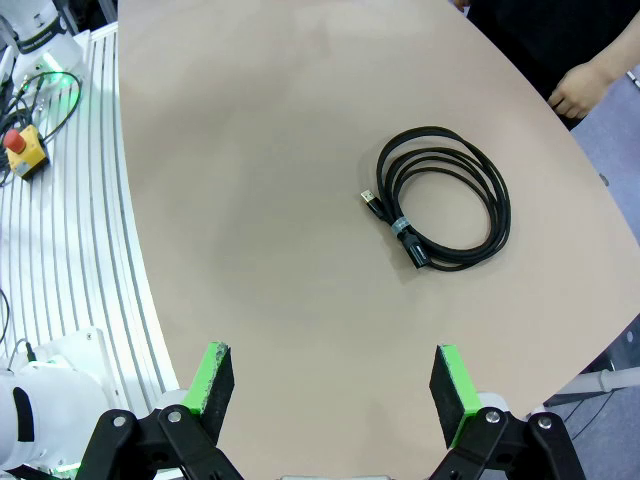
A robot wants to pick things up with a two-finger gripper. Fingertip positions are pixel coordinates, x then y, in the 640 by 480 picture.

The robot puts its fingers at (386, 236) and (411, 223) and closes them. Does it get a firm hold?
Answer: Yes

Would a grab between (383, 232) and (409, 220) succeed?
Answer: Yes

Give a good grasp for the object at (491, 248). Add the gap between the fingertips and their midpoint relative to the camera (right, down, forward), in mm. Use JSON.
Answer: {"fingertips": [[382, 256], [418, 214]], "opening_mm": 63, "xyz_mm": [82, -13, 362]}

